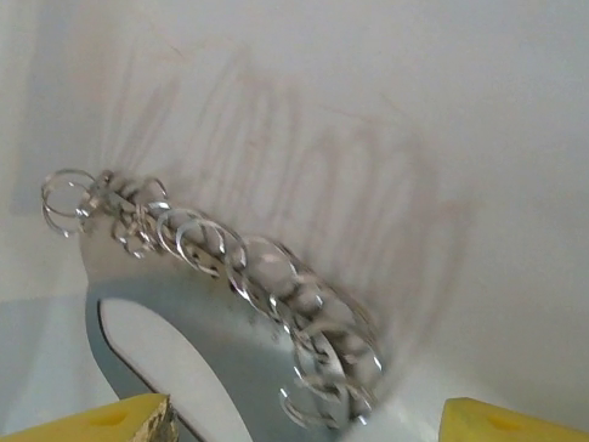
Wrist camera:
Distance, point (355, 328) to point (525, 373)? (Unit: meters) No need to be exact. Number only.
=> 0.04
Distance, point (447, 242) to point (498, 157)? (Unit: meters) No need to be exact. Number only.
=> 0.02
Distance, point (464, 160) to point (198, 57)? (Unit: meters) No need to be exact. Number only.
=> 0.10
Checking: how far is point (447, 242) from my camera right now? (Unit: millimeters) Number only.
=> 108
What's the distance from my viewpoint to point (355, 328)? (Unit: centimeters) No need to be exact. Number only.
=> 12
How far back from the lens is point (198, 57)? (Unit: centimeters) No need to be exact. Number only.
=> 17
